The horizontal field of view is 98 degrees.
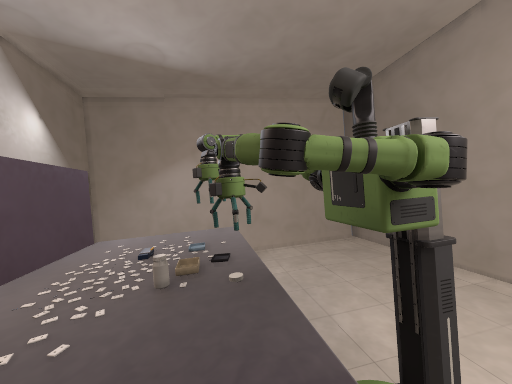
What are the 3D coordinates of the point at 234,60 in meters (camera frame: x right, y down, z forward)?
(-0.256, -1.565, 2.655)

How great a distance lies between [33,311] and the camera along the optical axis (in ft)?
2.25

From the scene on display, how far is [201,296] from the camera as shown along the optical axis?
69.4cm

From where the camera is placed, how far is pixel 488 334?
4.728 feet

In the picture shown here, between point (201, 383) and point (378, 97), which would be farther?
point (378, 97)

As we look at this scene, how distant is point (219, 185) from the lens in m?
0.61

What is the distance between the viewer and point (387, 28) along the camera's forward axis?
7.563ft

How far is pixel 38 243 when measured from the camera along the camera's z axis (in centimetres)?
143.0

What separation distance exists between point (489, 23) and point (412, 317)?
2895mm

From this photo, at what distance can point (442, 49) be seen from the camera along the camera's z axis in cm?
245.5

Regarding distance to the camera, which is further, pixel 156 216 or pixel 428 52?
pixel 156 216

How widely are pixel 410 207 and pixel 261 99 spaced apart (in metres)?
3.69

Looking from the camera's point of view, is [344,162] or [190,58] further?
[190,58]

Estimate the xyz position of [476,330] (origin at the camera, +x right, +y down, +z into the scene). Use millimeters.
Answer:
(1469, 923, 1486)

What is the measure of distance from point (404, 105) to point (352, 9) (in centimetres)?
154.7

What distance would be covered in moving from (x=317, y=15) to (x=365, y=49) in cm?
94.8

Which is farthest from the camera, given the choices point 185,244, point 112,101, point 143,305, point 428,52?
point 112,101

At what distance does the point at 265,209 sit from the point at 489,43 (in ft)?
10.34

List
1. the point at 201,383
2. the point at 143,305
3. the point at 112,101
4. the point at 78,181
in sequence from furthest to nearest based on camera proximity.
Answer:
the point at 112,101, the point at 78,181, the point at 143,305, the point at 201,383

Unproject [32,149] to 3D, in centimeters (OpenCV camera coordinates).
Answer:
(-224.7, -42.7, 224.2)

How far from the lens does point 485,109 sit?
2127 millimetres

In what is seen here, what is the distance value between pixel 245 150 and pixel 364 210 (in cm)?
35.0

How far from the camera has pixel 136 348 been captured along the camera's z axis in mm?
479
